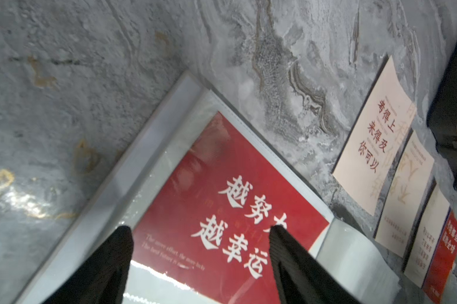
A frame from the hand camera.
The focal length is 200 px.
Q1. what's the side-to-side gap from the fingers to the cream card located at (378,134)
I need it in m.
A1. 0.202m to the right

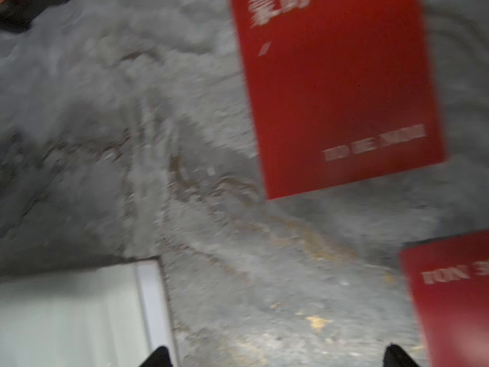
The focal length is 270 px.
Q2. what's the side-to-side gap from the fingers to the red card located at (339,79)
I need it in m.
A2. 0.030m to the right

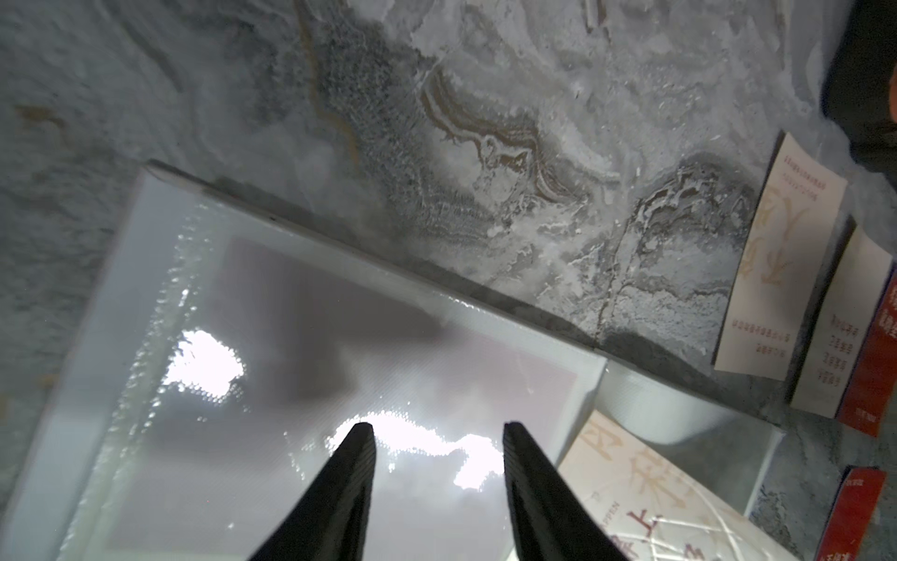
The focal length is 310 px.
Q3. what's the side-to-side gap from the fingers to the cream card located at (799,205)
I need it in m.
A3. 0.244m to the right

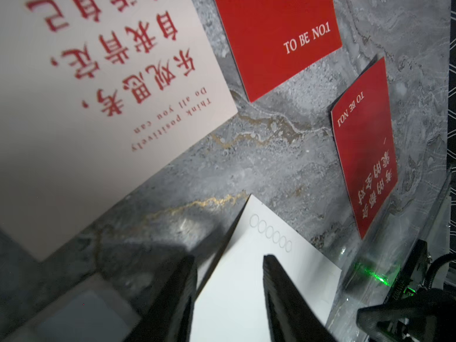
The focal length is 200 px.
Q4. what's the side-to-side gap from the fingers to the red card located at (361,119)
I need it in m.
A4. 0.117m to the right

